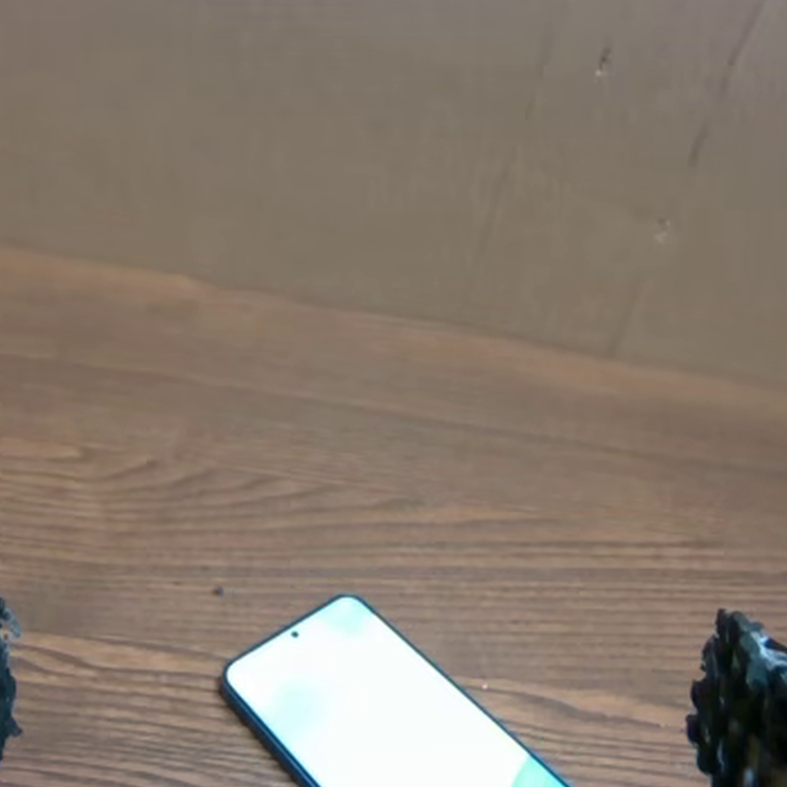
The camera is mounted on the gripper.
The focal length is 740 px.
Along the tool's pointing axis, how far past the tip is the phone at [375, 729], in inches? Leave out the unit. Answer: 4.7
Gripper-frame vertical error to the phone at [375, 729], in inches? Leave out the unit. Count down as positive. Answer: 6.2
